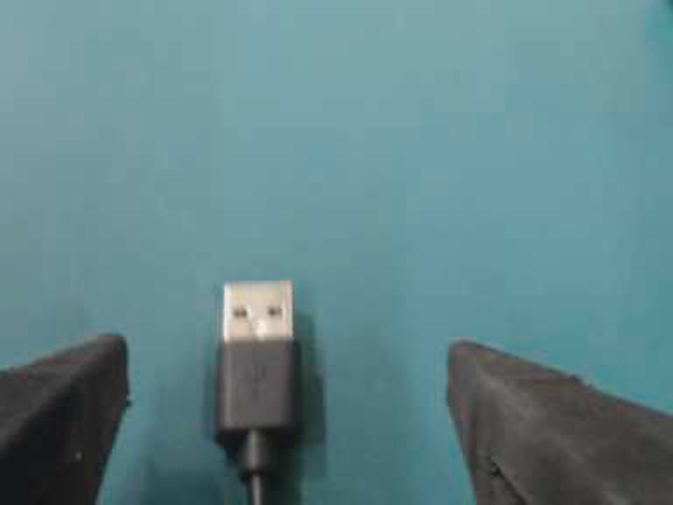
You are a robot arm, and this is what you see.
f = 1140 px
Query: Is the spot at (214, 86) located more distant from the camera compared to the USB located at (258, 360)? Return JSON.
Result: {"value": true}
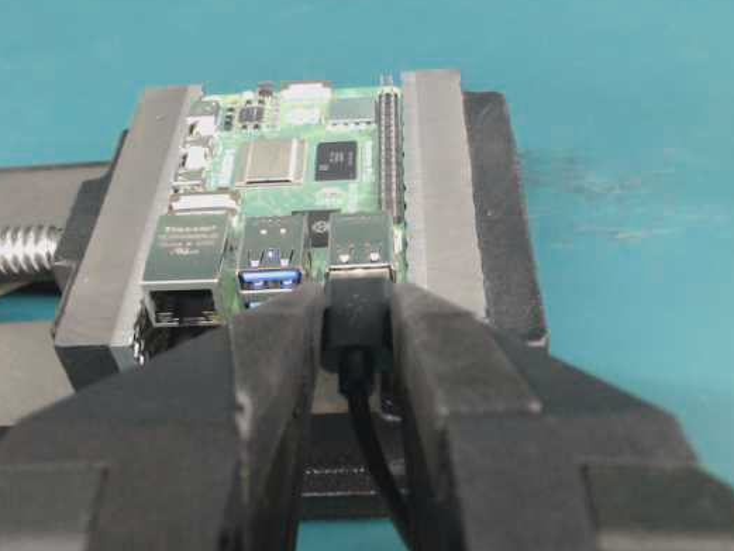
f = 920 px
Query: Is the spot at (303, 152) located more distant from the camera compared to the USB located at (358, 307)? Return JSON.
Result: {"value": true}
